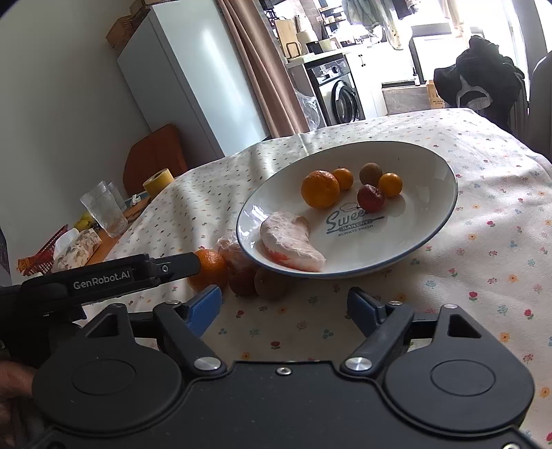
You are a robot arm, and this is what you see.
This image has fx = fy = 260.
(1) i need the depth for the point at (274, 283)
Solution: approx. 192 millimeters
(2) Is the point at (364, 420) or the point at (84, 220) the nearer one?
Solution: the point at (364, 420)
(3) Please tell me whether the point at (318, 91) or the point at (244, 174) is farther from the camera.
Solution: the point at (318, 91)
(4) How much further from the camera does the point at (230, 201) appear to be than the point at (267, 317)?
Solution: approx. 190 millimeters
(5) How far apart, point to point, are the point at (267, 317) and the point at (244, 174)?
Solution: approx. 318 millimeters
